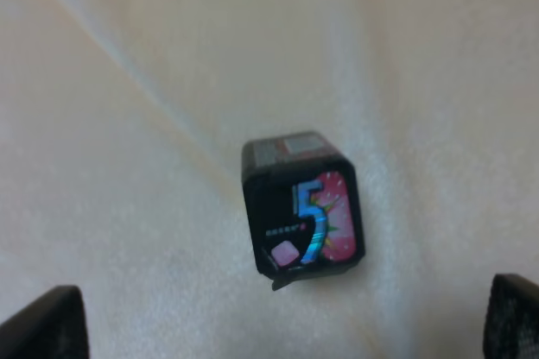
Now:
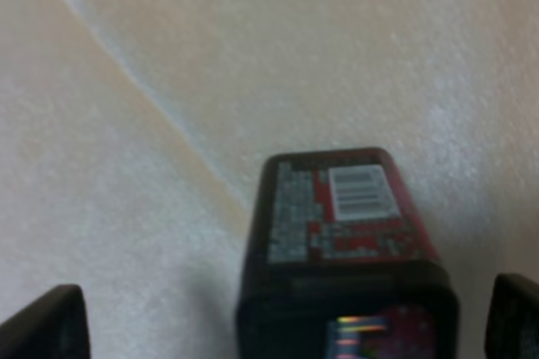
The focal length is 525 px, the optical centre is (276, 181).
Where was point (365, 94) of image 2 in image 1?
[300, 98]
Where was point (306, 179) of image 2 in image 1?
[270, 144]
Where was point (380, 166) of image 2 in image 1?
[314, 135]
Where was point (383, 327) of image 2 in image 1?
[320, 186]
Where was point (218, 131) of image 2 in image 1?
[210, 131]
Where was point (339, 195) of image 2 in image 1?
[290, 146]
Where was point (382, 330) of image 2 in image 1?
[319, 188]
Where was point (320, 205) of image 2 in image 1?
[280, 150]
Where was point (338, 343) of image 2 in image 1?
[298, 198]
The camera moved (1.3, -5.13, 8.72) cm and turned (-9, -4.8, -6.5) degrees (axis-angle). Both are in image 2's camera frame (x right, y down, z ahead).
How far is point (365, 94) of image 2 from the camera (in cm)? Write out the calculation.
Same point in image 1: (300, 98)
Lens distortion: small
Corrected for the turn = (300, 98) rotated by (9, 4.8, 6.5) degrees = (361, 16)
Shift in y = 16 - 94 = -78 px
Pixels from centre = 16 - 181 = -165 px
Depth = (focal length * move down - pixels from centre * move ahead) / shift = (525 * (-5.13) - (-165) * 8.72) / (-78) = (-2693.25 - (-1438.8)) / (-78) = -1254.45 / (-78) = 16.1 cm
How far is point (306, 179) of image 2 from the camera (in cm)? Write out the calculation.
Same point in image 1: (270, 144)
Lens distortion: small
Corrected for the turn = (270, 144) rotated by (9, 4.8, 6.5) degrees = (324, 61)
Shift in y = 61 - 179 = -118 px
Pixels from centre = 61 - 181 = -120 px
Depth = (focal length * move down - pixels from centre * move ahead) / shift = (525 * (-5.13) - (-120) * 8.72) / (-118) = (-2693.25 - (-1046.4)) / (-118) = -1646.85 / (-118) = 14.0 cm
